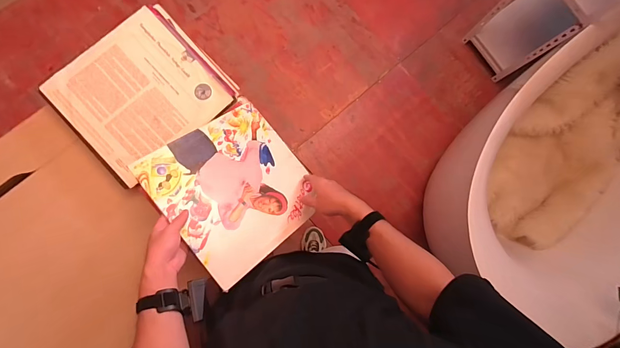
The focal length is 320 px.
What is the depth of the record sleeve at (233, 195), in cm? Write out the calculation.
Edges: (185, 134), (275, 249)
Real size ≈ 32.3 cm
Size in pixels = √((275 - 185)² + (249 - 134)²) = 146 px
Depth = focal length × real size / size in pixels = 320 × 32.3 / 146 = 70.8 cm
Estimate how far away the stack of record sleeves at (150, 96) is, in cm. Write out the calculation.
Edges: (85, 141), (194, 43)
Real size ≈ 35.1 cm
Size in pixels = √((194 - 85)² + (141 - 43)²) = 147 px
Depth = focal length × real size / size in pixels = 320 × 35.1 / 147 = 76.4 cm
